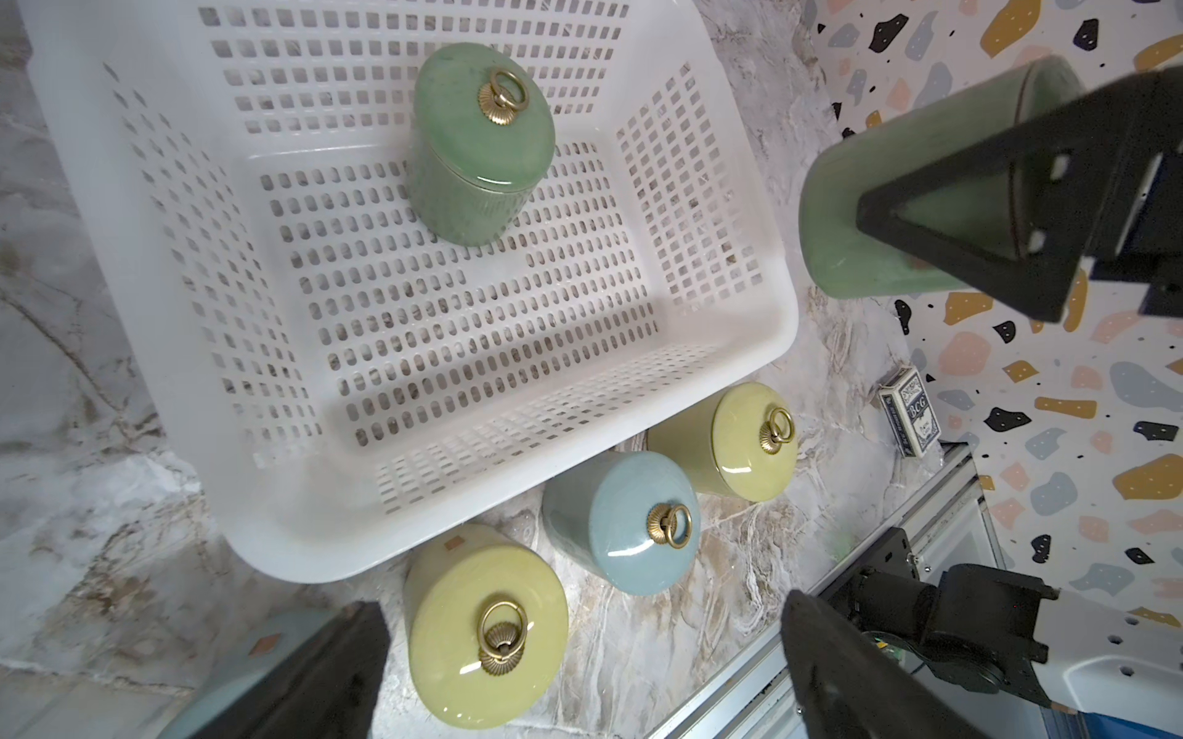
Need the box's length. 96mm
